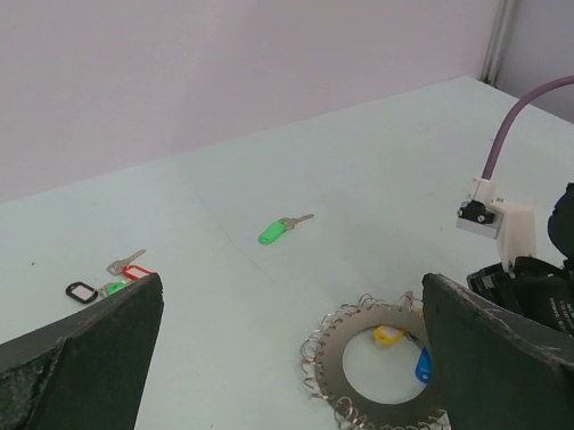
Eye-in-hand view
(1) Between the surface at (1, 15) and the surface at (481, 137), what's the distance?
1: 25 centimetres 2: 127 centimetres 3: 74 centimetres 4: 43 centimetres
Solution: 3
(2) Of the surface at (1, 15) and the surface at (481, 137), is the latter farther from the camera?
1: Yes 2: No
Solution: 1
(3) Distance from the surface at (448, 255) to the surface at (379, 364)?
1: 5 centimetres 2: 19 centimetres 3: 10 centimetres
Solution: 2
(4) I'd like to know which is nearer the camera: the surface at (448, 255) or the surface at (474, 116).
1: the surface at (448, 255) 2: the surface at (474, 116)
Solution: 1
(5) What's the camera depth reading for the surface at (403, 344)?
1: 46 centimetres 2: 75 centimetres
Solution: 1
(6) the surface at (106, 410) or the surface at (379, 364) nearer to camera
1: the surface at (379, 364) 2: the surface at (106, 410)
Solution: 2
